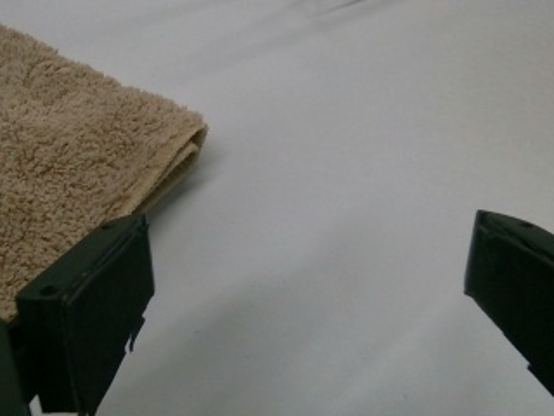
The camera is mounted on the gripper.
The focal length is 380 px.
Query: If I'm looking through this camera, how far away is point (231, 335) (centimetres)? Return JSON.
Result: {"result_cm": 13.1}
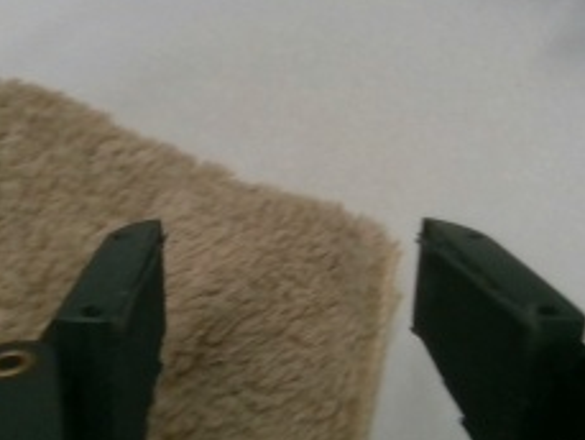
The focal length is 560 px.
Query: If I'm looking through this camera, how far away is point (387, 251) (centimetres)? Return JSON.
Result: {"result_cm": 14.8}
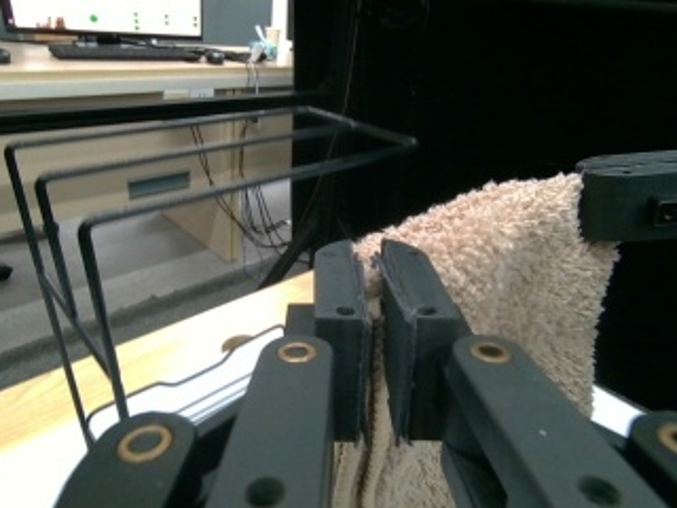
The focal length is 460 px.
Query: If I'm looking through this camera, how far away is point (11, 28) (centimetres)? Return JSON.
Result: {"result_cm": 131.9}
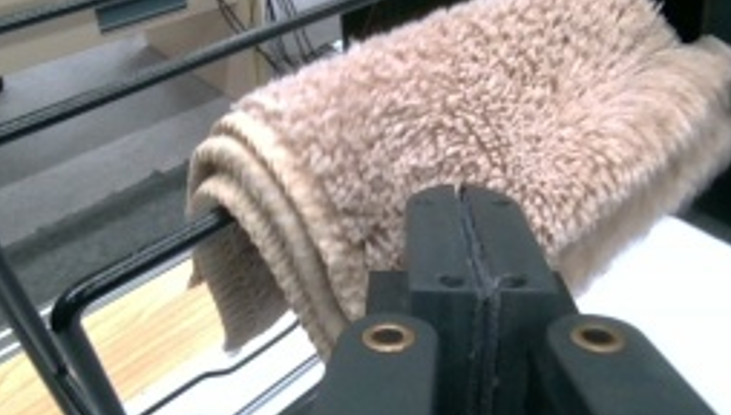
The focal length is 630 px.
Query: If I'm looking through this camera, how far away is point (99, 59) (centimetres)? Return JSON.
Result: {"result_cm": 196.6}
